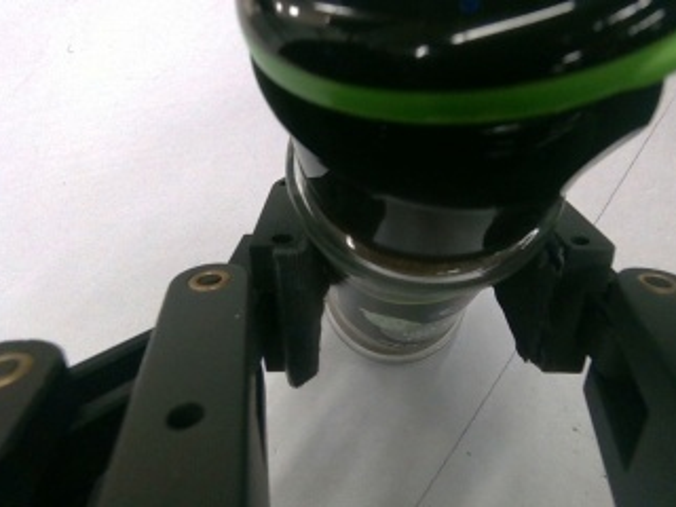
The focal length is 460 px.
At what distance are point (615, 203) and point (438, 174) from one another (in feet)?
0.46

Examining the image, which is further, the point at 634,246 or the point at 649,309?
the point at 634,246

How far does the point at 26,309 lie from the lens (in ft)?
0.48

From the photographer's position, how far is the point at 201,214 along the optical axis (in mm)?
154

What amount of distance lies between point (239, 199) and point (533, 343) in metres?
0.11

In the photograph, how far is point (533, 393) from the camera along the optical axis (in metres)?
0.13

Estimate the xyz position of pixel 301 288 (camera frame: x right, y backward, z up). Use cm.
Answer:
(-0.5, -6.1, -0.5)

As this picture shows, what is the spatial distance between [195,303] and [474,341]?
0.339ft

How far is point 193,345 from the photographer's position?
0.04 metres

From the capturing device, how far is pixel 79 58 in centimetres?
18.1

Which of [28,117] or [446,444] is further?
[28,117]

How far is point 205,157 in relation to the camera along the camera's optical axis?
16.3 centimetres

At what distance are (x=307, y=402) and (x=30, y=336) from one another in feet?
0.28

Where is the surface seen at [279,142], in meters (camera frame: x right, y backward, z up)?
(-0.020, -0.164, 0.039)

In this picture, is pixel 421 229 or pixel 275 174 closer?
pixel 421 229

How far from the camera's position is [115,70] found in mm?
178

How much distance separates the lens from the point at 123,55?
18.1 cm

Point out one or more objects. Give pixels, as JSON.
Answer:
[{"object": "dark glass bottle", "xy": [427, 227]}]
